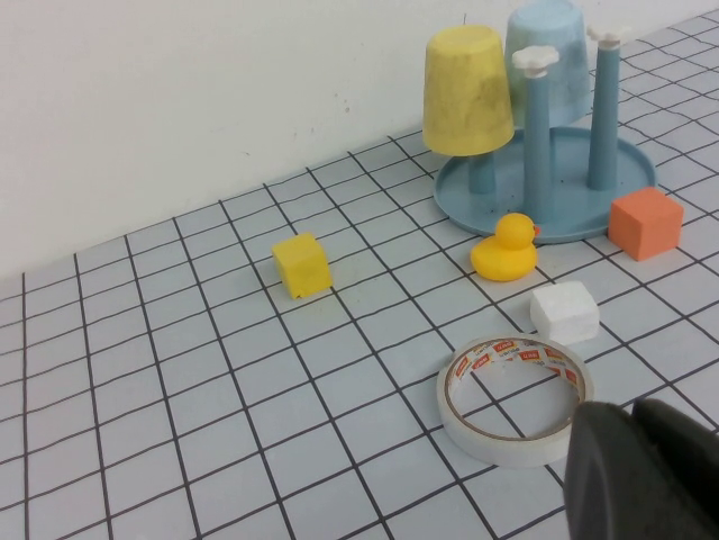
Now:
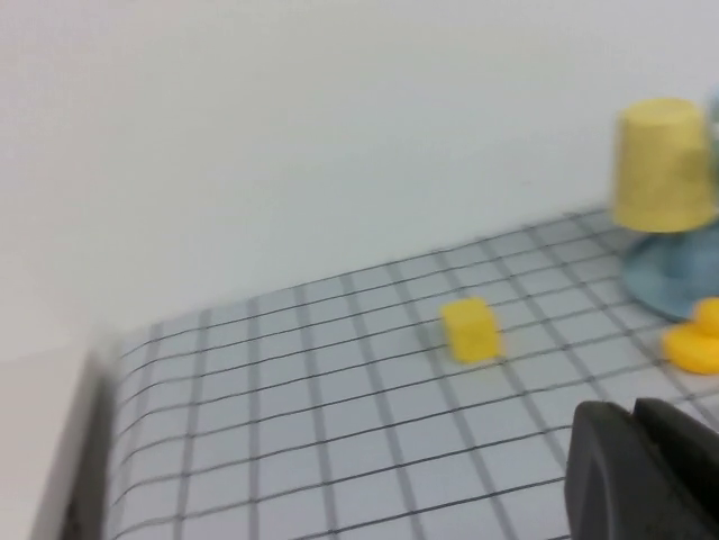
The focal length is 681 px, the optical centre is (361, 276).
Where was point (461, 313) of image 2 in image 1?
[290, 251]
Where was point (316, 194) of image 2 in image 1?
[129, 139]
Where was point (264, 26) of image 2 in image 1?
out of view
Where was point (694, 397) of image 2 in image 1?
[497, 302]
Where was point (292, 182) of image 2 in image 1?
[101, 129]
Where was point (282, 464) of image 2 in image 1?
[129, 424]
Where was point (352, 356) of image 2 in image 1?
[189, 304]
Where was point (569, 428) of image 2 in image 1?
[393, 346]
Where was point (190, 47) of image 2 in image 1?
out of view
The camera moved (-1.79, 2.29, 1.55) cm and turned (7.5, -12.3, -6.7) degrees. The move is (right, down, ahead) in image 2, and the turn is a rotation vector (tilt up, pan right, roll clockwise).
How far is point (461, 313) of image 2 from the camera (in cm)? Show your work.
In image 1: (290, 251)
Lens distortion: small
With the camera's turn undone = (290, 251) rotated by (-7.5, 12.3, 6.7) degrees = (435, 341)
Parallax in y = 341 − 313 = 28 px
Pixels from centre = 341 − 276 = 65 px
Depth = (focal length × move down − pixels from centre × move ahead) ÷ parallax = (681 × 2.29 − 65 × 1.55) ÷ 28 = (1559.49 − 100.75) ÷ 28 = 1458.74 ÷ 28 = 52.1 cm
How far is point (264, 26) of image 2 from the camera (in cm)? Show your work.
In image 1: out of view, so can't triangulate
Depth ≈ 57.9 cm
